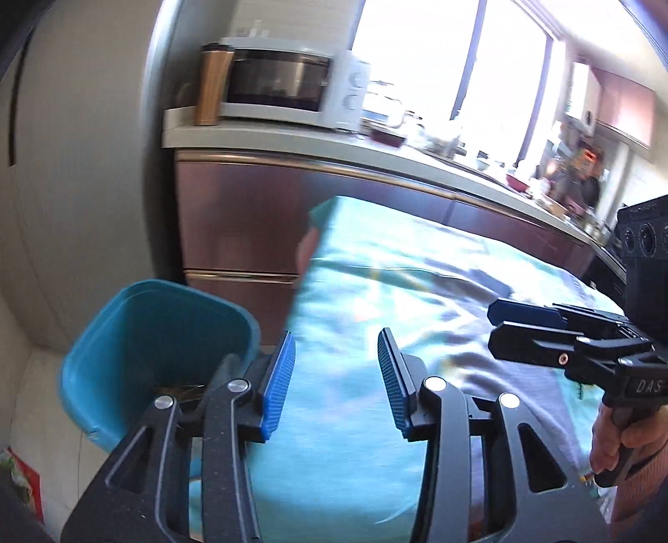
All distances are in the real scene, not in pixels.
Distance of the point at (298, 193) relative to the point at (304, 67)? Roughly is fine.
I get 36 centimetres.
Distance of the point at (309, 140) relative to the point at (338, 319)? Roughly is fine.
I get 42 centimetres.
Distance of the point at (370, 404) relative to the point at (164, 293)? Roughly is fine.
I get 25 centimetres.
